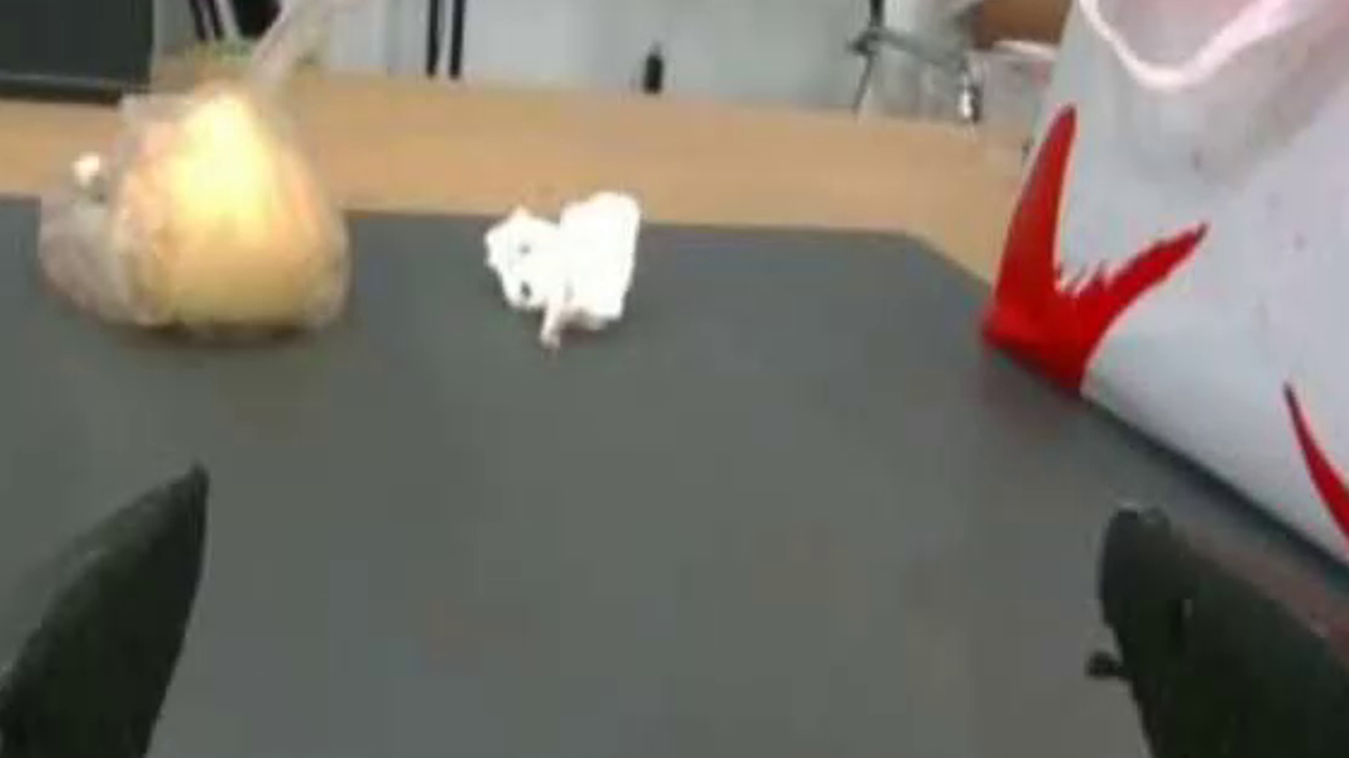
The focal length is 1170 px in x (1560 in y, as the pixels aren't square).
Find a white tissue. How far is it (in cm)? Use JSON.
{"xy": [563, 273], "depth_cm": 44.5}
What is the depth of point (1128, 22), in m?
0.389
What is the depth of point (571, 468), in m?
0.365
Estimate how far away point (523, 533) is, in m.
0.332
